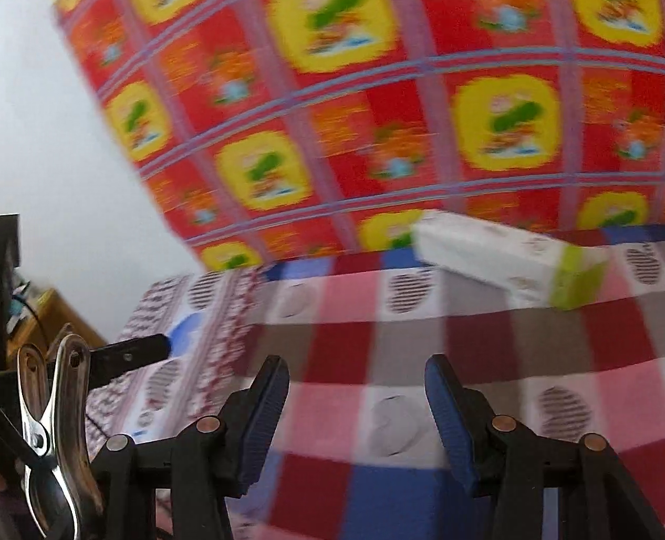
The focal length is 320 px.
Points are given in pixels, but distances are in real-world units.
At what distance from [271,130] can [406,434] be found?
0.34m

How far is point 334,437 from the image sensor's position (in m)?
0.27

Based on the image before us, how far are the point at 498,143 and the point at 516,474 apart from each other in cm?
32.4

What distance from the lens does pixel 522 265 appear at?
0.27m

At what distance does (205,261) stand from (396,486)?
472 mm

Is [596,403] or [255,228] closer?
[596,403]

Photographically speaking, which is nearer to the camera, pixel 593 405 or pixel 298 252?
pixel 593 405

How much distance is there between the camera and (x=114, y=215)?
20.65 inches

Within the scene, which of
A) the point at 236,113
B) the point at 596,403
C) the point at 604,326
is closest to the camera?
the point at 596,403

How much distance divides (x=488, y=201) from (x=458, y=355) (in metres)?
0.18

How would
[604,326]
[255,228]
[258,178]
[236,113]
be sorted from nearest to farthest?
[604,326] < [236,113] < [258,178] < [255,228]

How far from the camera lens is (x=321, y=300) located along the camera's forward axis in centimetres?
40.6

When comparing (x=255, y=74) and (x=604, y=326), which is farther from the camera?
(x=255, y=74)

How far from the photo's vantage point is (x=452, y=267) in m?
0.35

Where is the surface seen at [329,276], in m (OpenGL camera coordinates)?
(-0.005, -0.008, -0.432)

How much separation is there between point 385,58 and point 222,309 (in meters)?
0.40

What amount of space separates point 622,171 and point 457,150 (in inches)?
8.27

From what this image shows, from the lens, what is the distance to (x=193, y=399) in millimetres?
363

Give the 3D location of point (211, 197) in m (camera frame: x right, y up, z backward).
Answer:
(-0.172, 0.104, -0.431)

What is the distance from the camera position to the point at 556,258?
24.6 cm

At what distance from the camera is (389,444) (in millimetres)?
245

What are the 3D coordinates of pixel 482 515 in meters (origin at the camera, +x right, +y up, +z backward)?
(0.108, -0.183, -0.169)

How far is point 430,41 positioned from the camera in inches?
9.18
